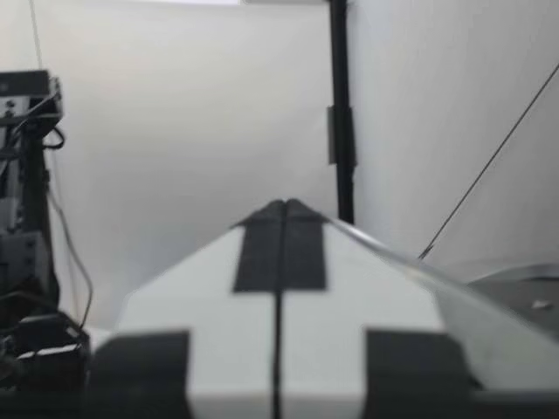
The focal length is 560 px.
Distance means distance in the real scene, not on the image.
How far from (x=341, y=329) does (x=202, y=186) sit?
2.556 ft

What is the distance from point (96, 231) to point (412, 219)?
19.66 inches

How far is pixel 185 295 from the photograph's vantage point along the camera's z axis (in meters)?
0.08

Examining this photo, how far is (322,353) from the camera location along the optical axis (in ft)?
0.22

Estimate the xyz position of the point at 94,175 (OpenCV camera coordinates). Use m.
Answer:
(-0.281, -0.064, 0.860)

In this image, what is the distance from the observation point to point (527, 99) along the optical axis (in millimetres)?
474

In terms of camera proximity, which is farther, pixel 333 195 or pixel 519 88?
pixel 333 195

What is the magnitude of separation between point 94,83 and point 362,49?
399mm

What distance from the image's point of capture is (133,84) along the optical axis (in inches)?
32.21

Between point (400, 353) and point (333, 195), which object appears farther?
point (333, 195)

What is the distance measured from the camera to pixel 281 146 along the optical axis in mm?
804

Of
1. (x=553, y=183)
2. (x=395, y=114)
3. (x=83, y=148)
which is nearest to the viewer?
(x=553, y=183)

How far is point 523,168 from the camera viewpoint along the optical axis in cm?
49.1

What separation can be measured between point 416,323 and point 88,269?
0.89 metres

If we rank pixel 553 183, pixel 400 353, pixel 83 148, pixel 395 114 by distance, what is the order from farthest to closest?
pixel 83 148, pixel 395 114, pixel 553 183, pixel 400 353

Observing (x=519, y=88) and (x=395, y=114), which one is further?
(x=395, y=114)

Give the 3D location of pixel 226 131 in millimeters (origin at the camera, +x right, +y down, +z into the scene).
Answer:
(-73, -126, 811)

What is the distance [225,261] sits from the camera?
3.34 inches

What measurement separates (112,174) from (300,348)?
832 mm

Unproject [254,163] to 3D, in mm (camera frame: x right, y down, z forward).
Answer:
(-32, -79, 816)

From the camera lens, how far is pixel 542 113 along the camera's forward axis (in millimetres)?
463

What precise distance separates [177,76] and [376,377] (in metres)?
0.79

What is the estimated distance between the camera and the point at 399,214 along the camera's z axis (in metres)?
0.68
